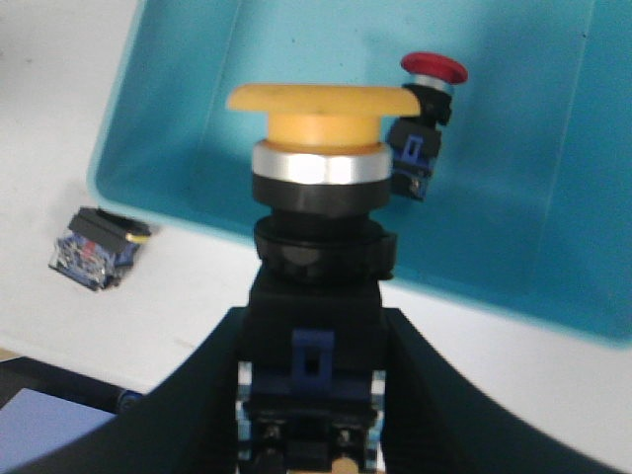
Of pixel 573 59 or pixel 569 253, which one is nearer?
pixel 569 253

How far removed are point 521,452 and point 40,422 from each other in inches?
12.99

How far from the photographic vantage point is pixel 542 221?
1.000 feet

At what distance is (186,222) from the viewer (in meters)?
0.211

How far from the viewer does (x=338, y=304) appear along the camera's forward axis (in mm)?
96

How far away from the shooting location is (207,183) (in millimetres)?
311

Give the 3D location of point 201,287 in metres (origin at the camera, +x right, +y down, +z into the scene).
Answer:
(-0.070, 0.040, 0.309)

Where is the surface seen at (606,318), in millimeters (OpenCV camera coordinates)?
(128, 41, 214)

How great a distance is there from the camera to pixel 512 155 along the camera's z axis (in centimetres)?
30.9

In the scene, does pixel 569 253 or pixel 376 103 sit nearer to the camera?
pixel 376 103

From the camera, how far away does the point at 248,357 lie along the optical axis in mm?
94

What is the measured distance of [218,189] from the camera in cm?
31.1

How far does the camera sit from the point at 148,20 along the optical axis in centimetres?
21.9

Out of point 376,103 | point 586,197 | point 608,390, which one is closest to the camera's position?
point 376,103

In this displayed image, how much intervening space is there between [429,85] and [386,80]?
0.153 feet

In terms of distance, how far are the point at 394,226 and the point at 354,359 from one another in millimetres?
217

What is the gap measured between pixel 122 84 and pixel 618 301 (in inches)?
9.28

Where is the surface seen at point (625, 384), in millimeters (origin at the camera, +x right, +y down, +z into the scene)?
(190, 97, 298)

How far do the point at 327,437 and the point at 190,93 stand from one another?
0.754 feet

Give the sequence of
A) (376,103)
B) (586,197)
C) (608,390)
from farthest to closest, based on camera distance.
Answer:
(608,390) → (586,197) → (376,103)

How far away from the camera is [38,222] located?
31.6cm

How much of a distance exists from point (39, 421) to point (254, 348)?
28.4 centimetres

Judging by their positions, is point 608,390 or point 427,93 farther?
point 608,390
